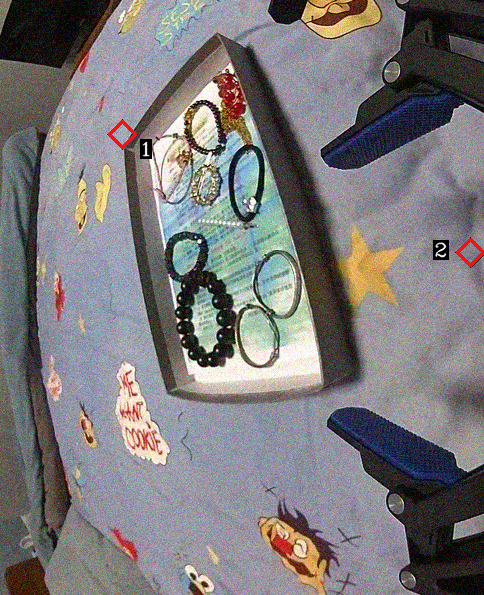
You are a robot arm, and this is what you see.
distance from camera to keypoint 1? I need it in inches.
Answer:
16.6 in.
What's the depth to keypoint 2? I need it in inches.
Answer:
5.6 in.
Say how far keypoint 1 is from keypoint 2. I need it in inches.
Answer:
19.0 in.
